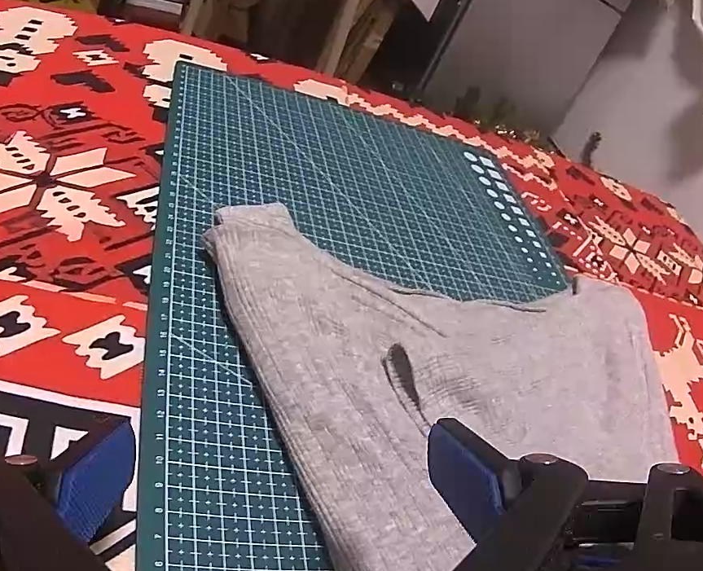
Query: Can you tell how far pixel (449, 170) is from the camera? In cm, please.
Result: Maybe 47.3 centimeters.
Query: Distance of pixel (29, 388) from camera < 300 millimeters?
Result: Yep
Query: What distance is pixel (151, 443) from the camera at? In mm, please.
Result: Somewhere near 204 millimeters.
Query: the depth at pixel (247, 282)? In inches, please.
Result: About 10.2 inches from the camera.
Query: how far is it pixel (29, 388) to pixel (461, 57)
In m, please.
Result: About 1.635 meters.
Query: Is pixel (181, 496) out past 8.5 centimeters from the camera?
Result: Yep
